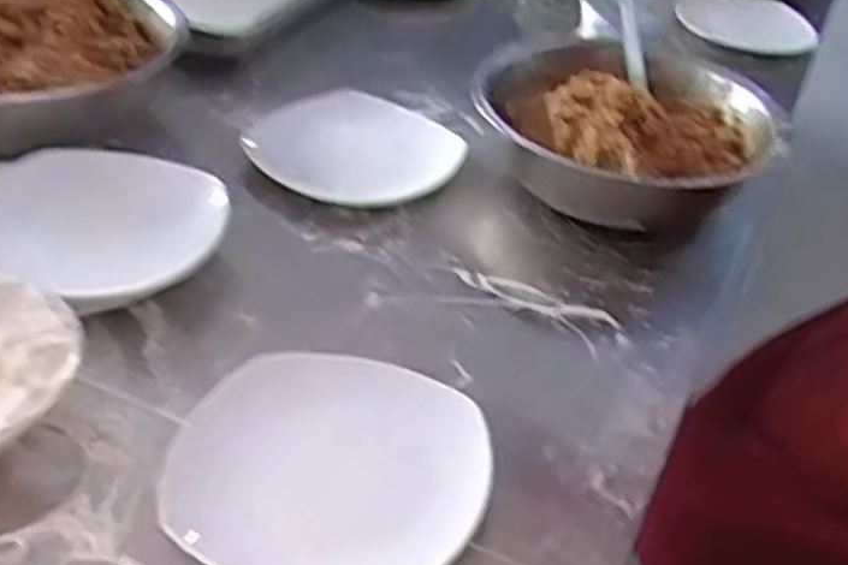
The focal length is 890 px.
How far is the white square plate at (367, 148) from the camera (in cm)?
82.7
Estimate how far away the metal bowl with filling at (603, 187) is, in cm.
82.9
